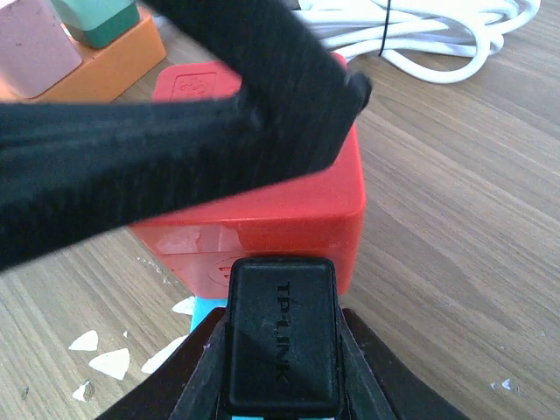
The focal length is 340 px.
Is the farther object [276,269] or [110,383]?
[110,383]

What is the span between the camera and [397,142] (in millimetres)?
203

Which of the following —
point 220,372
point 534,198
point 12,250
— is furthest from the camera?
point 534,198

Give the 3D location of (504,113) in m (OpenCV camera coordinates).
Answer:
(0.139, -0.061, 0.211)

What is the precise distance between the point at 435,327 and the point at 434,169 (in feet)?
0.289

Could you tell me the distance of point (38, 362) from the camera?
150mm

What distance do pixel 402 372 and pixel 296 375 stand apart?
2.3cm

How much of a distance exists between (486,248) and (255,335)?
13.8cm

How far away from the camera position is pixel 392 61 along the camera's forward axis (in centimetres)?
22.5

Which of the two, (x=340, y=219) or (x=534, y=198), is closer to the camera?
(x=340, y=219)

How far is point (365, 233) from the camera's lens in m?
0.174

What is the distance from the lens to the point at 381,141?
20.4 cm

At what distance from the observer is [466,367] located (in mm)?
141

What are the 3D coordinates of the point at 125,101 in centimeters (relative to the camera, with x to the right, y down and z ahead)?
(-10.6, -7.5, 23.2)

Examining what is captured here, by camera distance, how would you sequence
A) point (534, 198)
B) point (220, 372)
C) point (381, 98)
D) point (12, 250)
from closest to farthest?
point (12, 250) → point (220, 372) → point (534, 198) → point (381, 98)

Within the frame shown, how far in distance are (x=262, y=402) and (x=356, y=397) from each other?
0.023 metres

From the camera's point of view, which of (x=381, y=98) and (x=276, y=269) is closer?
(x=276, y=269)

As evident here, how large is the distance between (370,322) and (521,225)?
0.312ft

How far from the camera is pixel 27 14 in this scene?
171mm

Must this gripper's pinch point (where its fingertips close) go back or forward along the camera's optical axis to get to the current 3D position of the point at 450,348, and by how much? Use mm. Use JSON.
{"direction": "forward", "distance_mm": 49}

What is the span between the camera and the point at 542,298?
15.3cm

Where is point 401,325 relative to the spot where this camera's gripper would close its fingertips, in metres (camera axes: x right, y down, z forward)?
(0.053, 0.017, 0.055)

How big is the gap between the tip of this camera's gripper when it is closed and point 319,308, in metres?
0.017

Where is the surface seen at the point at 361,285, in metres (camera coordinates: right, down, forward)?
(0.038, 0.035, 0.161)

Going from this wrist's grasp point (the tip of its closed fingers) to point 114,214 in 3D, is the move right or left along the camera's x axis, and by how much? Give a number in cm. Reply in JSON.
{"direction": "left", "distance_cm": 2.1}

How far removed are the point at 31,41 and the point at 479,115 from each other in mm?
257

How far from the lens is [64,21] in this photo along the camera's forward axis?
20.0 centimetres
